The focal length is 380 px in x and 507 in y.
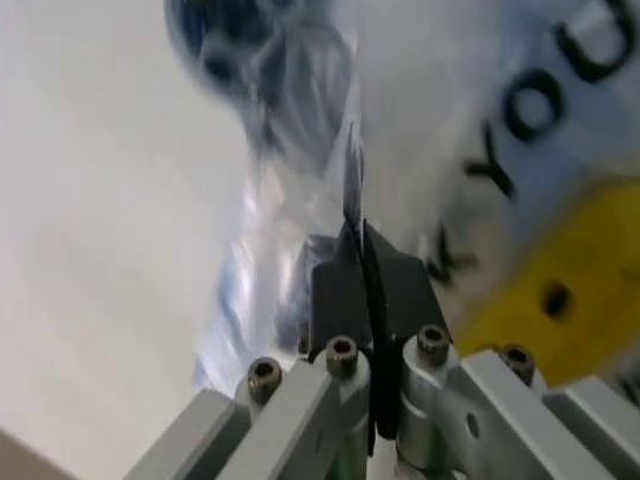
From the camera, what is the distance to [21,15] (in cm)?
24.2

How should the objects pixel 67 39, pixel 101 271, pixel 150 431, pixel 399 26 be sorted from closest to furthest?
pixel 399 26, pixel 67 39, pixel 101 271, pixel 150 431

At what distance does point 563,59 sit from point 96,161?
293 millimetres

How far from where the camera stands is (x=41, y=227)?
1.130ft

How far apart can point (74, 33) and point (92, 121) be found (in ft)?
0.150

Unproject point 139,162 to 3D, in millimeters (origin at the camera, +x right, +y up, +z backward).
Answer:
(-128, 41, -269)

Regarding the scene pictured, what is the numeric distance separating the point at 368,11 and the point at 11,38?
0.245 metres

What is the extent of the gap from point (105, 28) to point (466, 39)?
0.205 meters

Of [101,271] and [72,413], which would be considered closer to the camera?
[101,271]

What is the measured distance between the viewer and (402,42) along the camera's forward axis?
160 mm

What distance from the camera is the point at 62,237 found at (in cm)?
34.1

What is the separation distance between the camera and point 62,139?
28.3 cm

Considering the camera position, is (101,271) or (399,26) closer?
(399,26)

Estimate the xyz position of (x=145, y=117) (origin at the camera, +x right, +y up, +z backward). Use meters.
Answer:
(-0.115, 0.060, -0.249)

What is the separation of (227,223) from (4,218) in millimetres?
247

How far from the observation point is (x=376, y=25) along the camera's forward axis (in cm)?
16.4

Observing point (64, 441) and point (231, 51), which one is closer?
point (231, 51)

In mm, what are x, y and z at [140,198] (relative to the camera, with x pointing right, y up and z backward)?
(-136, 23, -287)

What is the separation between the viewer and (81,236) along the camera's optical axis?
33.2 cm

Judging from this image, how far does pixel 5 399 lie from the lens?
56.9 cm

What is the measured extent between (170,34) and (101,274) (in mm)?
210

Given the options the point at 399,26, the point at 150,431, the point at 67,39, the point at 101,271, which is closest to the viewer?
the point at 399,26

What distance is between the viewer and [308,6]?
170mm
